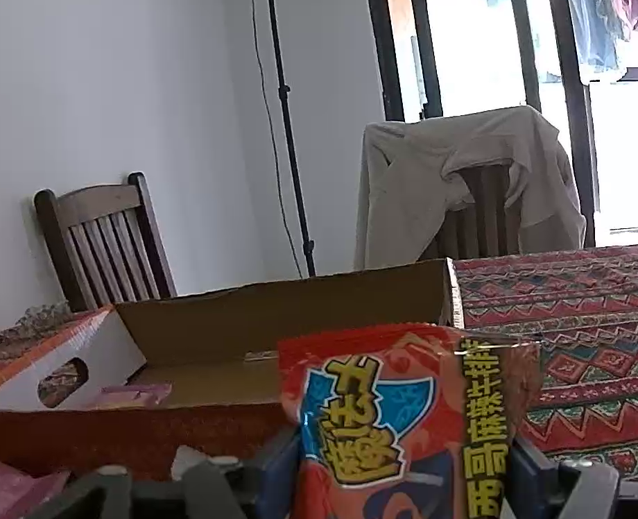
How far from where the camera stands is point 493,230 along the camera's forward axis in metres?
1.17

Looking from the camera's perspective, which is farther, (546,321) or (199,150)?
(199,150)

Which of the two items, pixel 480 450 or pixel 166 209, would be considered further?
pixel 166 209

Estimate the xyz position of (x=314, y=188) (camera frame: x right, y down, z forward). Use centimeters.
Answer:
(-2.1, -27.3, 197.8)

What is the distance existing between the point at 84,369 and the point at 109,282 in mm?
716

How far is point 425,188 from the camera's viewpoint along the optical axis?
119.7 cm

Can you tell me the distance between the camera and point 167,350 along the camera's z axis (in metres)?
0.48

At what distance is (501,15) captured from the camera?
6.233 ft

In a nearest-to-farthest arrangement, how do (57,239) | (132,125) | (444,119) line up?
1. (57,239)
2. (444,119)
3. (132,125)

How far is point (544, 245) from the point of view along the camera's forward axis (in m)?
1.11

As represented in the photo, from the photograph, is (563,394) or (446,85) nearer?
(563,394)

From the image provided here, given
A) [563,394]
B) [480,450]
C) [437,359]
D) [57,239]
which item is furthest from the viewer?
[57,239]

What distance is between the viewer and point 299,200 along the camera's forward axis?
1.83 meters

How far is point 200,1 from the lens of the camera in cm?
173.2

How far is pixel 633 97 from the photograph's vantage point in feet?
9.72

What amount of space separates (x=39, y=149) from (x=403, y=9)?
1.55 m

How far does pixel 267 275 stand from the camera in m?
2.10

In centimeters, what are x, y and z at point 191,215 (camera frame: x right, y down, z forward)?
(-40.6, -14.4, 161.0)

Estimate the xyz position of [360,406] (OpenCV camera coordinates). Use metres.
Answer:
(0.010, 0.038, 0.130)

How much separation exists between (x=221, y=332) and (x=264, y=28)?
5.236ft

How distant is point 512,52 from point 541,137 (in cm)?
104.2

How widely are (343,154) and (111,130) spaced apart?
969mm

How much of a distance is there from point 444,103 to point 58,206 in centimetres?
153.2
